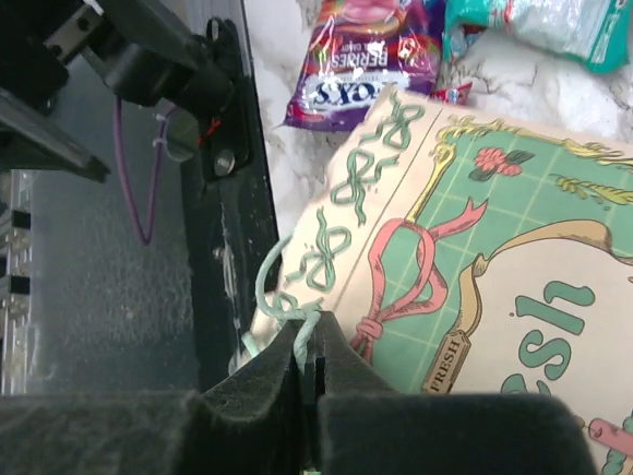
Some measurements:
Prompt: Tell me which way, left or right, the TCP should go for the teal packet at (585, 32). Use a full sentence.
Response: Measured against the claw, the teal packet at (585, 32) lies right.

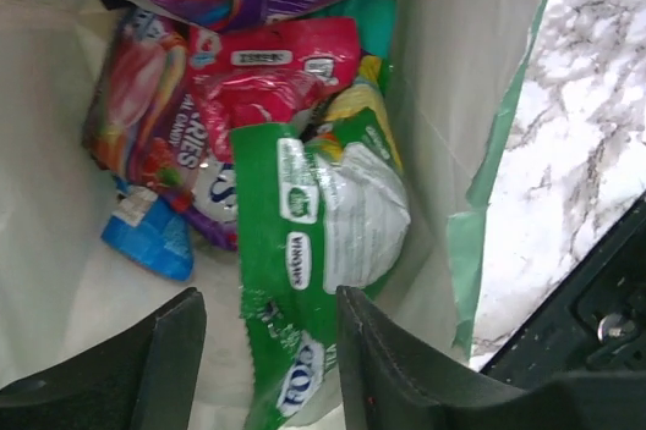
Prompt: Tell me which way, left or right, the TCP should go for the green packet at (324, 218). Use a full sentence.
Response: Measured against the claw, the green packet at (324, 218) lies right.

